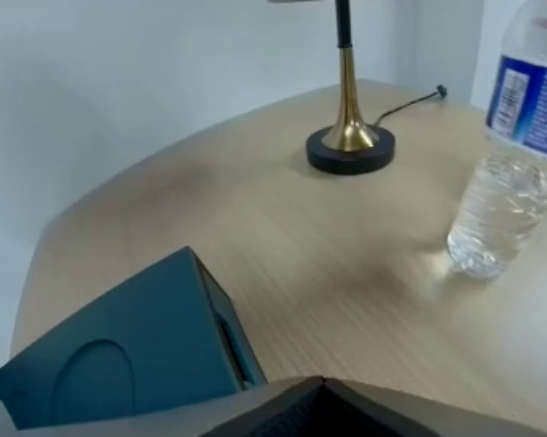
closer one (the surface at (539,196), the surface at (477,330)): the surface at (539,196)
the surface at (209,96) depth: 596mm
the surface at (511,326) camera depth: 113mm
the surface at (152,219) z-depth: 386mm
